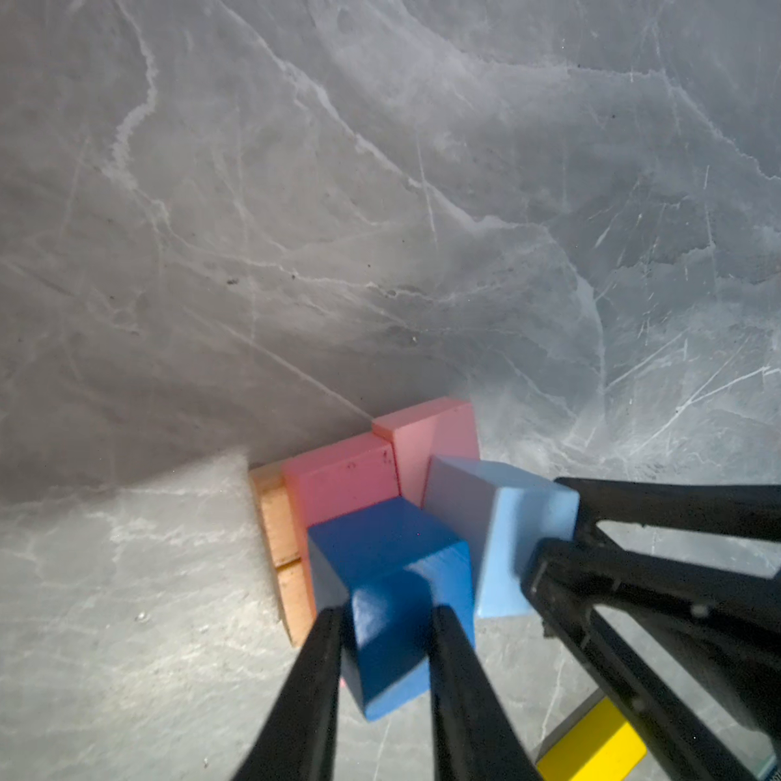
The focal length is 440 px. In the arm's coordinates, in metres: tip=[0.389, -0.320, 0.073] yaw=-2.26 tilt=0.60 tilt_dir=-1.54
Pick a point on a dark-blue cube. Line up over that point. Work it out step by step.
Dark-blue cube: at (391, 565)
Where the gripper would land: (382, 636)
Error right in the picture ≈ 0.001 m
Error up in the picture ≈ 0.015 m
Picture right, in the arm's axes = (cos(yaw), sin(yaw)) = (cos(-2.26), sin(-2.26)) = (-0.636, -0.772)
Picture up, in the arm's axes = (-sin(yaw), cos(yaw)) = (0.772, -0.636)
Move = error right · picture right + error up · picture up = 0.001 · (-0.636, -0.772) + 0.015 · (0.772, -0.636) = (0.011, -0.010) m
Goal = tip + move = (0.389, -0.320) + (0.011, -0.010) = (0.400, -0.330) m
Distance to move = √(0.011² + (-0.010)²) = 0.015 m
Lined up to begin with (within 0.02 m)? 0.015 < 0.02, so yes
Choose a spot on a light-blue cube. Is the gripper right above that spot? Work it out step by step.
Light-blue cube: at (500, 506)
Where the gripper would land: (382, 636)
Error right in the picture ≈ 0.029 m
Error up in the picture ≈ 0.023 m
Picture right, in the arm's axes = (cos(yaw), sin(yaw)) = (cos(-2.26), sin(-2.26)) = (-0.636, -0.772)
Picture up, in the arm's axes = (-sin(yaw), cos(yaw)) = (0.772, -0.636)
Move = error right · picture right + error up · picture up = 0.029 · (-0.636, -0.772) + 0.023 · (0.772, -0.636) = (-0.001, -0.037) m
Goal = tip + move = (0.389, -0.320) + (-0.001, -0.037) = (0.388, -0.357) m
Distance to move = √((-0.001)² + (-0.037)²) = 0.037 m
Lined up (within 0.02 m)? 0.037 ≥ 0.02, so no
